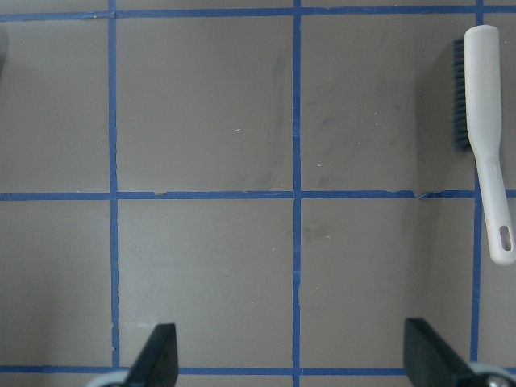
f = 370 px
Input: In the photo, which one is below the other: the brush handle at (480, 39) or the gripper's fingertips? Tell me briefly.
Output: The gripper's fingertips appear below the brush handle at (480, 39) in the photo.
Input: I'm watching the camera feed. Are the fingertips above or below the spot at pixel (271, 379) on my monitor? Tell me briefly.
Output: In the photo, the fingertips are above the spot at pixel (271, 379).
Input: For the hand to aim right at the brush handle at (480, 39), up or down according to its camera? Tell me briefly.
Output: Needs to go up.
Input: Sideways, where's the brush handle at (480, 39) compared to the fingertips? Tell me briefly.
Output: It comes to 0.241 m to the right.
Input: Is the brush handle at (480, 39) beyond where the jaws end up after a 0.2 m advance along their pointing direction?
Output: yes
